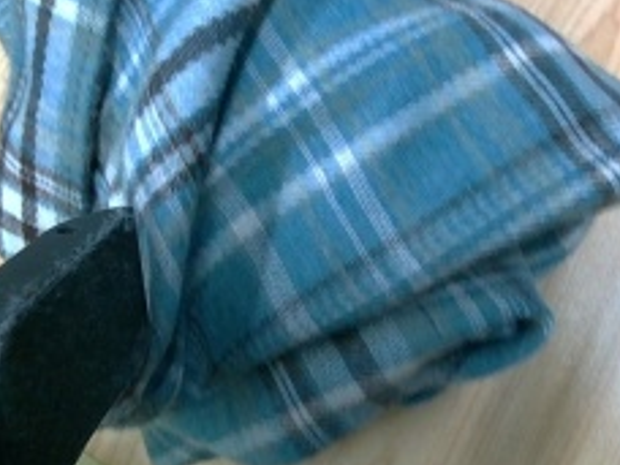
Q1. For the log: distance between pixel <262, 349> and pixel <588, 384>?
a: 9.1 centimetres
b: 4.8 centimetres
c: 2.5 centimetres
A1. a

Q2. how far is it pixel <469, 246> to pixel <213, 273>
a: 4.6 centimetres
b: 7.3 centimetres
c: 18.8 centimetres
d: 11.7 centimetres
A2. a

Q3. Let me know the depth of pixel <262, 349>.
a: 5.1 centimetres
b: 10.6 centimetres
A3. b

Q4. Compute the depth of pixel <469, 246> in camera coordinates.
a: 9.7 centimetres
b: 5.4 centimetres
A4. a

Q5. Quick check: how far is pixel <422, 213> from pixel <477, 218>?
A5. 0.9 centimetres

